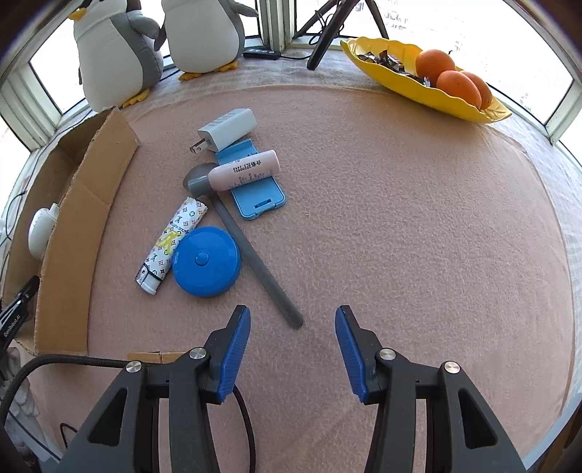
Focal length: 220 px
- Tell which is farther away: pixel x=163, y=129 or pixel x=424, y=403.
- Pixel x=163, y=129.
- Give the depth of pixel x=242, y=293 relative to the camera.
- Approx. 14.8 cm.
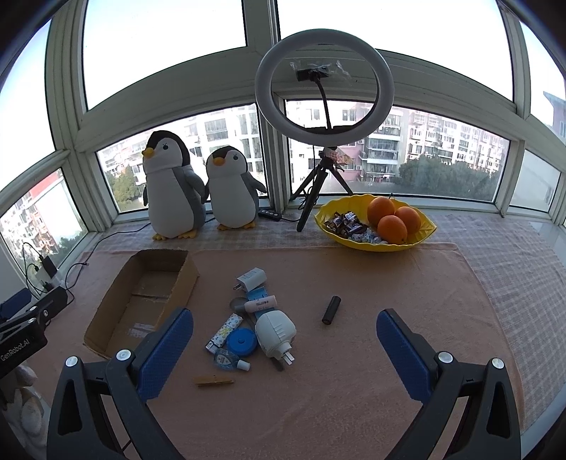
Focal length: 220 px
- Tell which is farther away: pixel x=259, y=153 or pixel x=190, y=287.
- Pixel x=259, y=153.
- Give the depth of pixel x=385, y=325 relative to the camera.
- Approx. 9.4 cm.
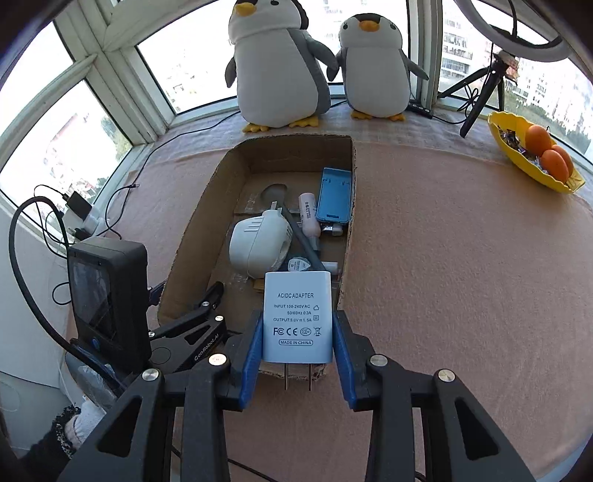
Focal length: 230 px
- Tell which is farther away: pixel x=205, y=286 or pixel x=383, y=390.
- Pixel x=205, y=286.
- Give the depth of pixel x=157, y=160 relative to the camera.
- Approx. 45.2 cm.
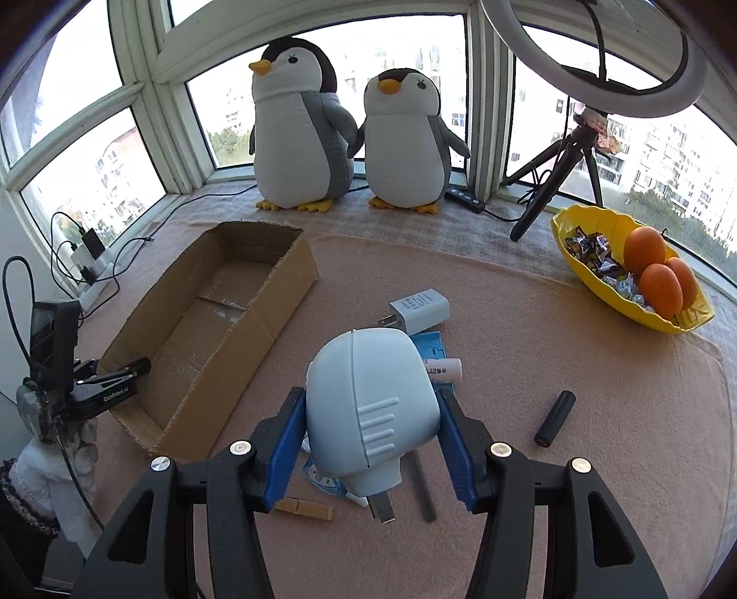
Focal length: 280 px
- Tell which is farther away: pixel x=266, y=456 or pixel x=289, y=140.
- Pixel x=289, y=140.
- Give the depth of pixel x=441, y=140 relative to the camera.
- Approx. 31.2 cm.
